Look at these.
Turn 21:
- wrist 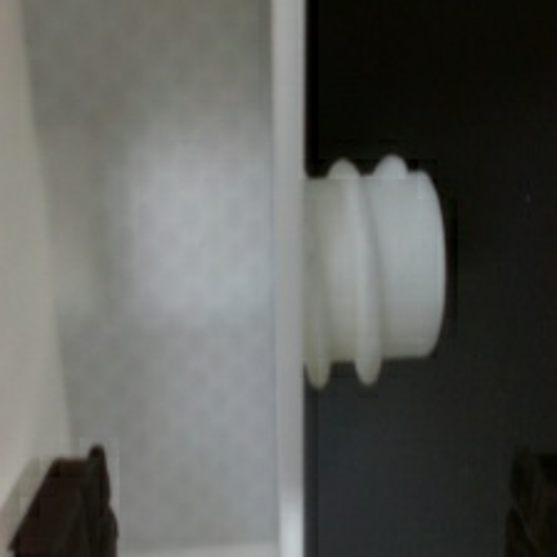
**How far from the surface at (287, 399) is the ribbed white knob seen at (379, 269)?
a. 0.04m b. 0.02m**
b

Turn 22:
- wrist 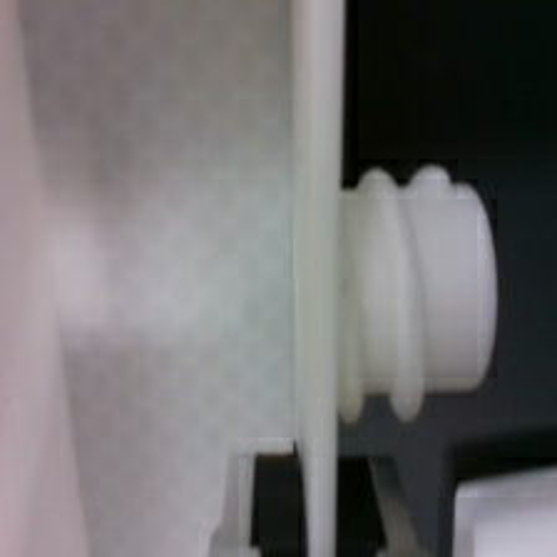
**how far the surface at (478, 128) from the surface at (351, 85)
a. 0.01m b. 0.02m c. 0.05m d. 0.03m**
d

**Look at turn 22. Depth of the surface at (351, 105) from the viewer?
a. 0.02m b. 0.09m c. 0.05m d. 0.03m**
b

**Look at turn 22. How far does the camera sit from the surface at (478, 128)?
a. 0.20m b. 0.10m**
b

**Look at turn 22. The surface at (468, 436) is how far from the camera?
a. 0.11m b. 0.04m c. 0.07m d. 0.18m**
a

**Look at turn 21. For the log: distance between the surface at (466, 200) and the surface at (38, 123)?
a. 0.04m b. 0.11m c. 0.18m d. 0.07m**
b

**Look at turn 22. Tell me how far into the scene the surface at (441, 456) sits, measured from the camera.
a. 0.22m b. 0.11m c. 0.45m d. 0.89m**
b

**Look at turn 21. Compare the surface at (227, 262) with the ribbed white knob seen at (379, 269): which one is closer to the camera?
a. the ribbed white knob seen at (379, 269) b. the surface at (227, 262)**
a

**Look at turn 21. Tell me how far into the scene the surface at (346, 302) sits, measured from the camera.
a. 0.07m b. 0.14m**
a

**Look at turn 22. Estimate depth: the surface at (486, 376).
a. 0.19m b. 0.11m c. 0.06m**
b

